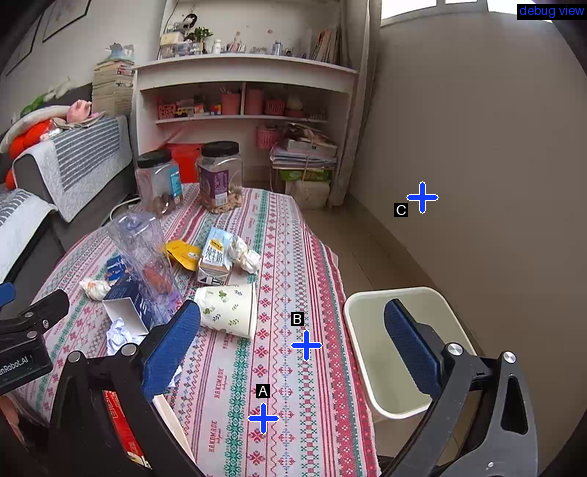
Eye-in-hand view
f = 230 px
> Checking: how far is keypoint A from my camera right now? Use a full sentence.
Seen from the camera, keypoint A lies at a depth of 18.9 cm.
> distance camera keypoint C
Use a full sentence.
Along the camera's viewing axis, keypoint C is 71.0 cm out.
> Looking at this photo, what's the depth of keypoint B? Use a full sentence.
The depth of keypoint B is 28.0 cm.
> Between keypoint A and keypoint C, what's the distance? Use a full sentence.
The direct distance between keypoint A and keypoint C works out to 79.8 cm.
